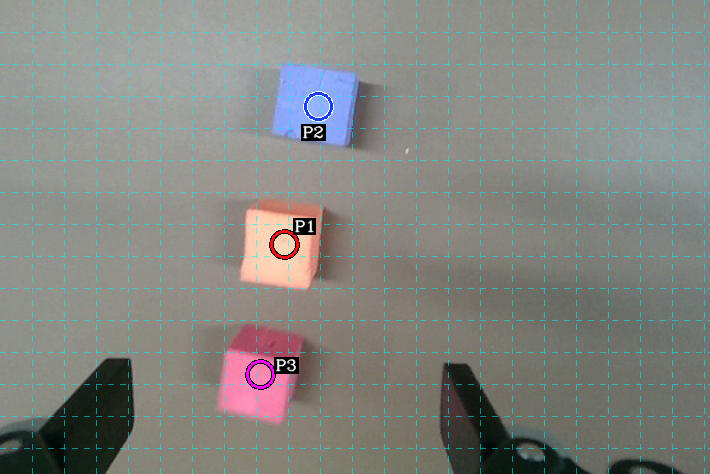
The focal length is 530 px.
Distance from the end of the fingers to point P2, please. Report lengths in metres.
0.293
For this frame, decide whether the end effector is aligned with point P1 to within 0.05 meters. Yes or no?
Yes.
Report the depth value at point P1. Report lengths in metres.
0.441
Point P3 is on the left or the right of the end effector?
left
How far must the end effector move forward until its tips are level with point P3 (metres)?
0.288
